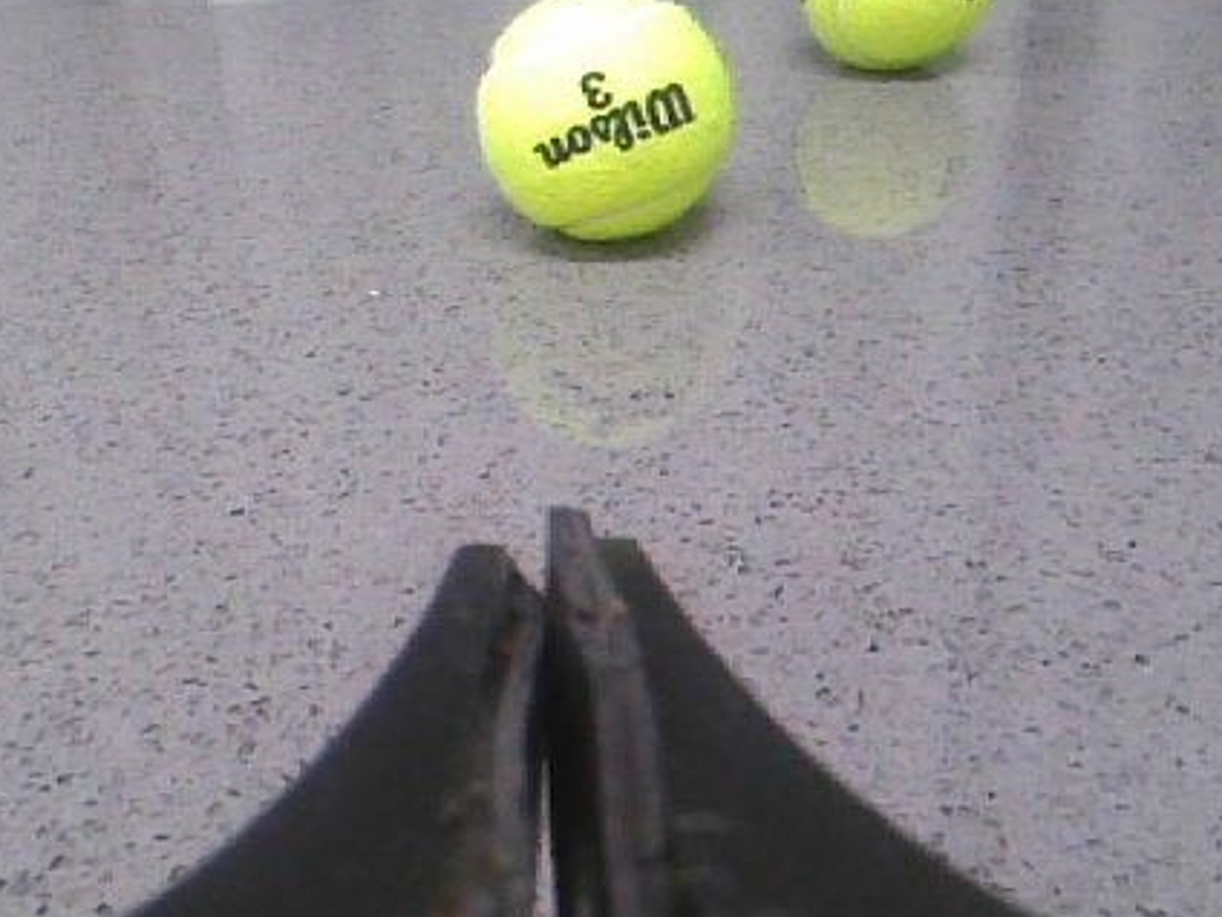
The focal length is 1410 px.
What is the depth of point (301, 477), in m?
0.287
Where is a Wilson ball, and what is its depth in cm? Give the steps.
Position in the image: (609, 111)
Opposite edges: (476, 112), (733, 112)
Size in pixels = 733 - 476 = 257 px
Physical size ≈ 6.7 cm
Depth = focal length * physical size / size in pixels = 1410 * 6.7 / 257 = 36.8 cm
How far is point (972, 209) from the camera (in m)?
0.401
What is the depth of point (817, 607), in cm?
24.3
